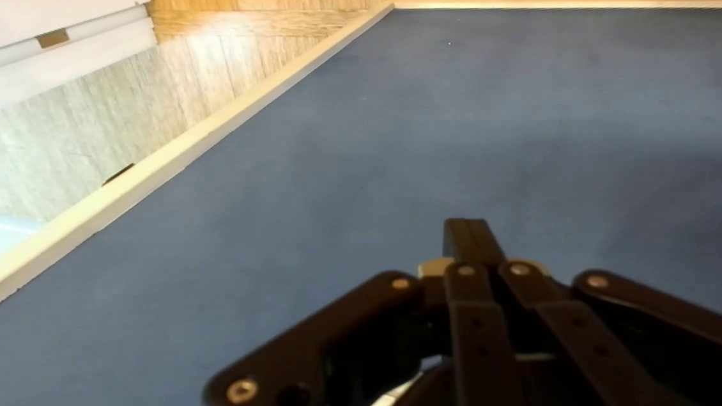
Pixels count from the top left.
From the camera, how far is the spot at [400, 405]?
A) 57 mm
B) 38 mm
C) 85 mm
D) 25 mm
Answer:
C) 85 mm
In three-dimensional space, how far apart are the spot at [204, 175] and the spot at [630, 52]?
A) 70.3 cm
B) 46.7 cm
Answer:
A) 70.3 cm
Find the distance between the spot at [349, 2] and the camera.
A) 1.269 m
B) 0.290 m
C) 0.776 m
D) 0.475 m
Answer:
A) 1.269 m
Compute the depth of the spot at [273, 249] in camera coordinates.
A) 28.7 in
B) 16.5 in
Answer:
B) 16.5 in
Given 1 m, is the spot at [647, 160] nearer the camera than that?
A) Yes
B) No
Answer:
A) Yes
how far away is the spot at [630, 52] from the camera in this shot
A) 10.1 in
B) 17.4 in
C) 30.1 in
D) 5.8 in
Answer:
C) 30.1 in
